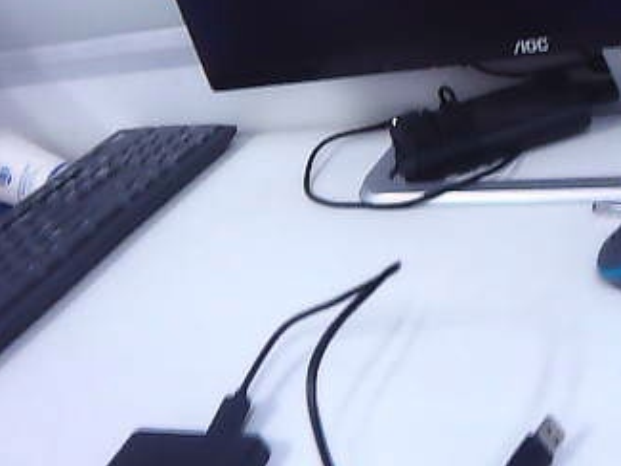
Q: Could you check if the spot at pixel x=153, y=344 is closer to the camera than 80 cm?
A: Yes
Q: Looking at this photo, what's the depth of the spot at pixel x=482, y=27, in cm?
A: 56.9 cm
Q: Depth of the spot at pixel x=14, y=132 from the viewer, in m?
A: 0.962 m
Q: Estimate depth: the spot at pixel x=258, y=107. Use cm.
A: 82.0 cm
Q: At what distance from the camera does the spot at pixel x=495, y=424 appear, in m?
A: 0.406 m
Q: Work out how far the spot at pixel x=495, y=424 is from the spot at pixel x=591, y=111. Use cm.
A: 30.8 cm
